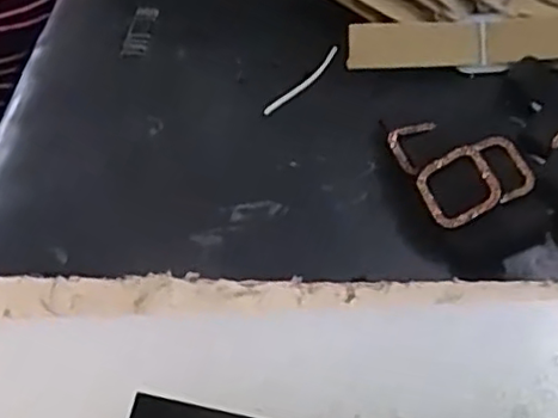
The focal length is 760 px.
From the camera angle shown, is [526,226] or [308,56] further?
[308,56]

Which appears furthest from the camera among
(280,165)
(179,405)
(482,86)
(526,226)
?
(482,86)

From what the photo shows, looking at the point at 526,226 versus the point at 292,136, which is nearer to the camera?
the point at 526,226

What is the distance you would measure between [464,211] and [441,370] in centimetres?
9.7

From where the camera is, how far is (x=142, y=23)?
40.4cm

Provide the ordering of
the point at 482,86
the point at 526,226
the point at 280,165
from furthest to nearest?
the point at 482,86 → the point at 280,165 → the point at 526,226

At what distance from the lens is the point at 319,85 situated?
1.217 ft

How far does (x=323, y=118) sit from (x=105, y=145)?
0.324 ft

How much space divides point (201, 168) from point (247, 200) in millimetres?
28

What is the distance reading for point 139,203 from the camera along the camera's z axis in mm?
319

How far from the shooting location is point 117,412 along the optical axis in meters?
0.19

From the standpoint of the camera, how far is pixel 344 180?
1.062 ft

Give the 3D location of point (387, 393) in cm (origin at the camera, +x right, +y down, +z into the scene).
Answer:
(2.9, 4.9, 20.2)

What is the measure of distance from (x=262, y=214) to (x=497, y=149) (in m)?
0.10

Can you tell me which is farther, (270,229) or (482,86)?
(482,86)

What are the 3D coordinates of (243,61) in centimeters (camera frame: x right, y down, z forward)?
(-1.7, -7.2, 37.5)

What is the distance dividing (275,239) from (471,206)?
7.7 centimetres

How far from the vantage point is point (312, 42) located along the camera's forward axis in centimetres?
38.6

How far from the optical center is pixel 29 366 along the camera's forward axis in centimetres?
21.4

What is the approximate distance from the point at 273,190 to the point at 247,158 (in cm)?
2.2

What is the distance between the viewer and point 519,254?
0.29 metres

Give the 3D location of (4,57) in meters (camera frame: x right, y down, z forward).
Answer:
(-0.166, -0.092, 0.471)

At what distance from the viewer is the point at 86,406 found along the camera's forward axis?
0.20 meters
